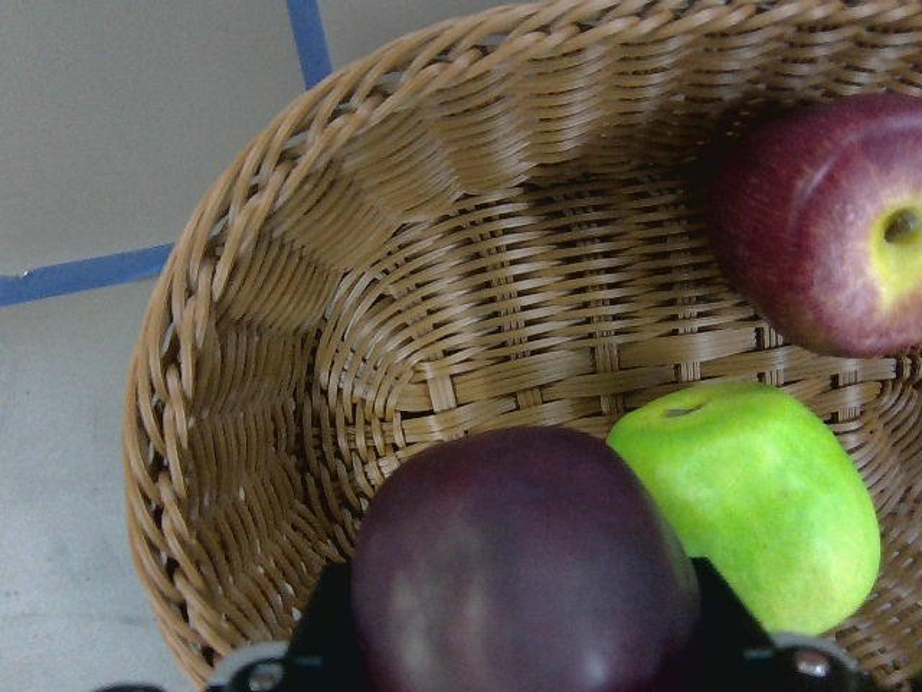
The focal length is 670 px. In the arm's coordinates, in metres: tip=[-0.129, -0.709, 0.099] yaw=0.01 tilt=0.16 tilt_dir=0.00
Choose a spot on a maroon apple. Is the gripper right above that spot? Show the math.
Maroon apple: pixel (520, 562)
Spot straight below the gripper: (458, 483)
Gap right in the picture ~ -0.007 m, after correcting for the viewing angle (in raw pixels, the point is right of the landing spot)
Gap up in the picture ~ 0.022 m, after correcting for the viewing angle (in raw pixels, the point is below the landing spot)
Picture right, in the arm's axes = (cos(yaw), sin(yaw)) = (cos(0.01), sin(0.01)) = (1.000, 0.010)
Picture up, in the arm's axes = (-sin(yaw), cos(yaw)) = (-0.010, 1.000)
Move = gap right * picture right + gap up * picture up = -0.007 * (1.000, 0.010) + 0.022 * (-0.010, 1.000) = (-0.007, 0.022) m
New position = tip + move = (-0.129, -0.709) + (-0.007, 0.022) = (-0.136, -0.687) m
Length of the move = sqrt((-0.007)**2 + 0.022**2) = 0.023 m
Lined up (within 0.02 m)? 0.023 >= 0.02, so no
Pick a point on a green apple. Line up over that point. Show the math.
Green apple: pixel (765, 505)
Spot straight below the gripper: (458, 483)
Gap right in the picture ~ 0.076 m
Gap up in the picture ~ 0.010 m, after correcting for the viewing angle (in raw pixels, the point is below the landing spot)
Picture right, in the arm's axes = (cos(yaw), sin(yaw)) = (cos(0.01), sin(0.01)) = (1.000, 0.010)
Picture up, in the arm's axes = (-sin(yaw), cos(yaw)) = (-0.010, 1.000)
Move = gap right * picture right + gap up * picture up = 0.076 * (1.000, 0.010) + 0.010 * (-0.010, 1.000) = (0.076, 0.011) m
New position = tip + move = (-0.129, -0.709) + (0.076, 0.011) = (-0.053, -0.698) m
Length of the move = sqrt(0.076**2 + 0.011**2) = 0.077 m
Lined up before the move (within 0.02 m)? 0.077 >= 0.02, so no
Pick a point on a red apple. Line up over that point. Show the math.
Red apple: pixel (821, 231)
Spot straight below the gripper: (458, 483)
Gap right in the picture ~ 0.096 m
Gap up in the picture ~ 0.087 m
Picture right, in the arm's axes = (cos(yaw), sin(yaw)) = (cos(0.01), sin(0.01)) = (1.000, 0.010)
Picture up, in the arm's axes = (-sin(yaw), cos(yaw)) = (-0.010, 1.000)
Move = gap right * picture right + gap up * picture up = 0.096 * (1.000, 0.010) + 0.087 * (-0.010, 1.000) = (0.095, 0.088) m
New position = tip + move = (-0.129, -0.709) + (0.095, 0.088) = (-0.034, -0.621) m
Length of the move = sqrt(0.095**2 + 0.088**2) = 0.129 m
Lined up before the move (within 0.02 m)? 0.129 >= 0.02, so no
